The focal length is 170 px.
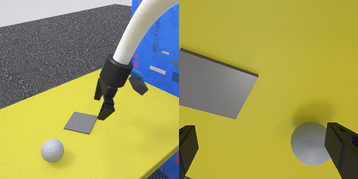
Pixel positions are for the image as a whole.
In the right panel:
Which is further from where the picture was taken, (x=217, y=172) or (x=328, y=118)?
(x=217, y=172)

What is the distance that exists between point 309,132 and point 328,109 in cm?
4.5

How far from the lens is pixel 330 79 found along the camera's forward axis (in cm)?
20.5

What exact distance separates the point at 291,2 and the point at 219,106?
15.1cm

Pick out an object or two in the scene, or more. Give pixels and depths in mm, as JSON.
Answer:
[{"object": "tile", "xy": [211, 84], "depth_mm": 201}, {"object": "ball", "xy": [310, 143], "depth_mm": 219}]

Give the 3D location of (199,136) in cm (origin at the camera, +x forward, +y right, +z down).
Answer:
(28.5, -11.6, 7.9)

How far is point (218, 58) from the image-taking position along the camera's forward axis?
18.2cm

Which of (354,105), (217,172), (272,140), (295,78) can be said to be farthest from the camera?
(217,172)

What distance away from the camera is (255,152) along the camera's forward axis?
1.068ft

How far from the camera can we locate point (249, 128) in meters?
0.272

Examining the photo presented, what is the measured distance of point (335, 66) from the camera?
193 mm

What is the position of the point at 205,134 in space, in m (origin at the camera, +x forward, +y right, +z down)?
(0.282, -0.104, 0.075)

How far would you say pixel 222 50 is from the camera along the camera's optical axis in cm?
17.5

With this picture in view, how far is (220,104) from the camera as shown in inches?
8.81

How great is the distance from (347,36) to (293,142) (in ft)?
0.483

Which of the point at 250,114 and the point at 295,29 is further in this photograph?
the point at 250,114

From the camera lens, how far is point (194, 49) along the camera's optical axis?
17.4 cm

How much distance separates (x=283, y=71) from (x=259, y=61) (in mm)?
30
